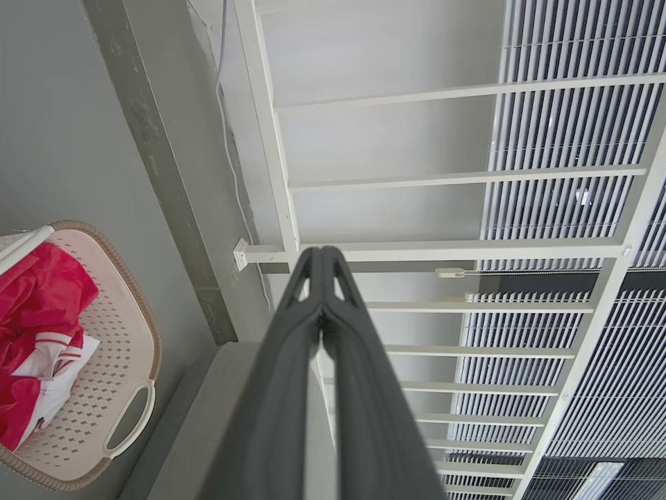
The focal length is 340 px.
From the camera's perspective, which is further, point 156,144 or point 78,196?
point 156,144

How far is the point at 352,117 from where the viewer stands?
0.979m

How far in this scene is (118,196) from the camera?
1.999 ft

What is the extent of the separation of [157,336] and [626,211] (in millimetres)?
1018

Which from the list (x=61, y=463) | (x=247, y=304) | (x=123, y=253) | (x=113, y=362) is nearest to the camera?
(x=61, y=463)

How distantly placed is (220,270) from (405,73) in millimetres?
714

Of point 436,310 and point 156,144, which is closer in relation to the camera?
point 156,144

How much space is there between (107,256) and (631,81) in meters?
0.966

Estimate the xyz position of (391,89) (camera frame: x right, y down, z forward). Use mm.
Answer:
(160, -441, 927)

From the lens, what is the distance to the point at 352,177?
42.78 inches

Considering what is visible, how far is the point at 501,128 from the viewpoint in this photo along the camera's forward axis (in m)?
0.765

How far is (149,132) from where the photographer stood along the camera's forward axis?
0.641m

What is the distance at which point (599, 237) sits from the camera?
890 millimetres

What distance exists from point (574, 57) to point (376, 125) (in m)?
0.470

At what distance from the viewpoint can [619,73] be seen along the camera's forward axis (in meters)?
0.671

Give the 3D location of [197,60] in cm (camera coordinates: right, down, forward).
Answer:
(-32.1, -45.2, 76.6)

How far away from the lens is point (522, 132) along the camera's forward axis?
0.756 m

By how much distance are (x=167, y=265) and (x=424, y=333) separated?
0.875 meters

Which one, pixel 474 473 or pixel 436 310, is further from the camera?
pixel 474 473

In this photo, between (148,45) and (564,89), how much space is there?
828 mm

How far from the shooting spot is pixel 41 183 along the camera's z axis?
1.501 feet

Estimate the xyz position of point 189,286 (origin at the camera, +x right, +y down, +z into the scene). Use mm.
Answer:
(-368, 94, 853)

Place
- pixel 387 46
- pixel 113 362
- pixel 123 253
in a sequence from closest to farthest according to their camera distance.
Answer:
1. pixel 113 362
2. pixel 123 253
3. pixel 387 46
